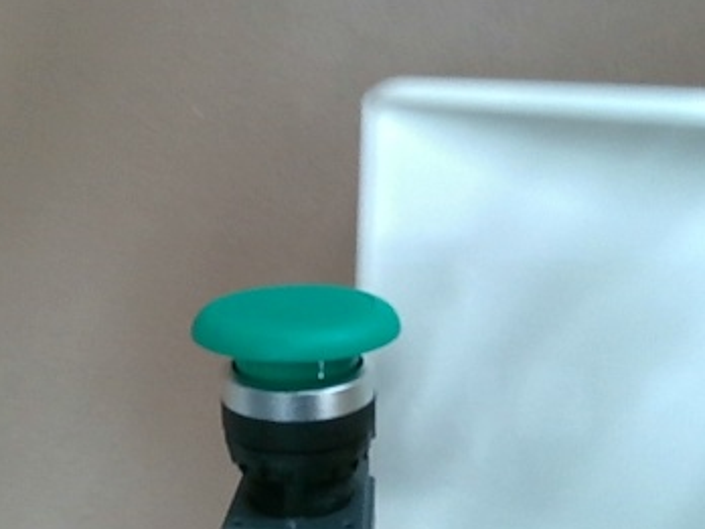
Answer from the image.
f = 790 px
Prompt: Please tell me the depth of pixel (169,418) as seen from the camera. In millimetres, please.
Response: Roughly 352 mm.

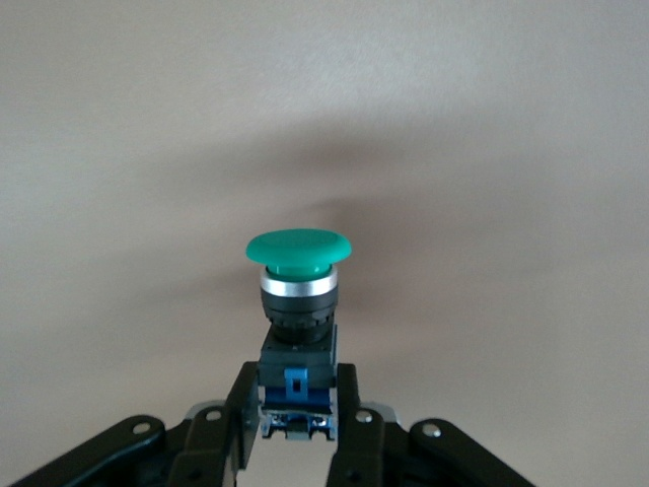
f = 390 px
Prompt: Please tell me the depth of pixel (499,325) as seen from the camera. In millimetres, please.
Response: Roughly 280 mm.

